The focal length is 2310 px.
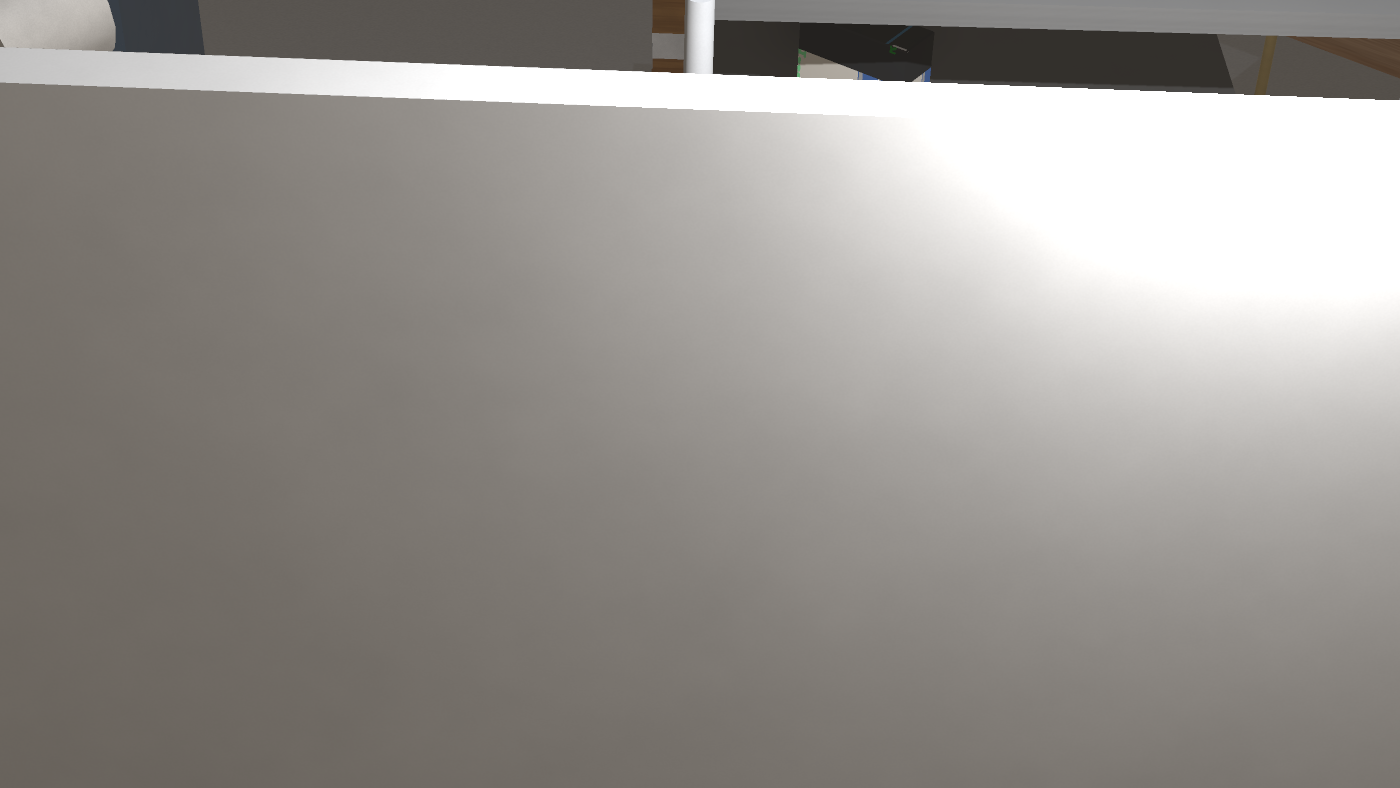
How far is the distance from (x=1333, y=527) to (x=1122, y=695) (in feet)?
0.331

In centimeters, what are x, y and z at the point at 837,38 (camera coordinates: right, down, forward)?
(7.3, -18.8, 122.4)

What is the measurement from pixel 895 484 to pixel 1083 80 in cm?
64.7

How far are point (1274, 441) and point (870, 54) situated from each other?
20.56 inches

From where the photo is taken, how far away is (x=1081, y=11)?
0.979m

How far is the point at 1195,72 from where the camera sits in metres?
1.358

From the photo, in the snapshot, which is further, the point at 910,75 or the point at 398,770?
the point at 910,75

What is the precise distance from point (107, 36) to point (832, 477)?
73.6 cm

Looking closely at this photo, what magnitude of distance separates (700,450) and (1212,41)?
2.436ft

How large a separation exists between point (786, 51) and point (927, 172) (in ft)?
2.290

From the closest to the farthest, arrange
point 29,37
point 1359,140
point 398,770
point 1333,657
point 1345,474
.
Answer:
1. point 1359,140
2. point 1345,474
3. point 1333,657
4. point 398,770
5. point 29,37

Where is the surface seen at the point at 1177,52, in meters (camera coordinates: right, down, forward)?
(0.284, -0.203, 1.375)

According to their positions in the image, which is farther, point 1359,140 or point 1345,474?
point 1345,474

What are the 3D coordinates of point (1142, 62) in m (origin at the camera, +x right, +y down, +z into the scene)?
(0.261, -0.196, 1.365)

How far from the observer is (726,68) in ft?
4.425

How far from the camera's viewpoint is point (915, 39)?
3.974ft

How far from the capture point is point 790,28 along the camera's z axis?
1387 mm

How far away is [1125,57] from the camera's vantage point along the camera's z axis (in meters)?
1.369

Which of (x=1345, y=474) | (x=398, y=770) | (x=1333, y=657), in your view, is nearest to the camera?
(x=1345, y=474)

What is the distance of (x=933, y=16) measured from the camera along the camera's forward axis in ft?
3.219

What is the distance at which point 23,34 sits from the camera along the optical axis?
129.5 cm

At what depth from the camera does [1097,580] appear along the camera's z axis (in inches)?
30.74
